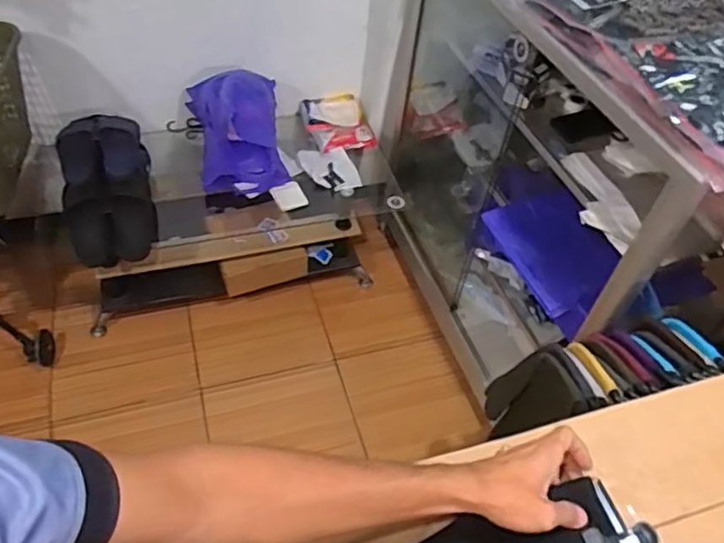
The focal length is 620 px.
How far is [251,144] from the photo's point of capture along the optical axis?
1617 millimetres

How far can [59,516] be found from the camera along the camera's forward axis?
33.0 centimetres

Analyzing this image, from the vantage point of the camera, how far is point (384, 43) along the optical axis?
72.04 inches

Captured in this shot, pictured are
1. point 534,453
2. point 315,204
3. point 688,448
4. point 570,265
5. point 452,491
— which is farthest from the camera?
point 315,204

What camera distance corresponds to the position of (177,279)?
1774mm

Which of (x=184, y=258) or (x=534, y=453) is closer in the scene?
(x=534, y=453)

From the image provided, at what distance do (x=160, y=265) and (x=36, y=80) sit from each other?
59.5cm

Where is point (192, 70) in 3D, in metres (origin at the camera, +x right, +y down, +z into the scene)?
(-0.481, -0.572, 1.725)

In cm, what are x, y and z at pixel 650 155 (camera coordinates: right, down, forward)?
(57.1, -23.0, 123.9)

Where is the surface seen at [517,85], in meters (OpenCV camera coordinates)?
(0.333, -0.399, 1.323)

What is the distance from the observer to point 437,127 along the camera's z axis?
1.930 metres

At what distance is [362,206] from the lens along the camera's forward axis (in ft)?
7.272

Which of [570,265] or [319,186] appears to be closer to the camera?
[570,265]

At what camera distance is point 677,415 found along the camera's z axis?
0.695 m

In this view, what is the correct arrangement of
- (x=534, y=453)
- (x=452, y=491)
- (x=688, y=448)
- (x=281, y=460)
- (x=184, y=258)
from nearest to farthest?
(x=281, y=460) < (x=452, y=491) < (x=534, y=453) < (x=688, y=448) < (x=184, y=258)

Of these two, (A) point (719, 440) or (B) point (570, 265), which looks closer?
(A) point (719, 440)

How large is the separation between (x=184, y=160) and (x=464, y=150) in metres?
0.908

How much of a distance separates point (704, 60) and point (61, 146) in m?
1.352

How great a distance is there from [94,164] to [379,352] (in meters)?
0.954

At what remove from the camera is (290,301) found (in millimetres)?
1943

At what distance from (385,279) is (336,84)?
25.28 inches

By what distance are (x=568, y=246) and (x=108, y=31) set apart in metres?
1.243

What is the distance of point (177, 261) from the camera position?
5.615ft
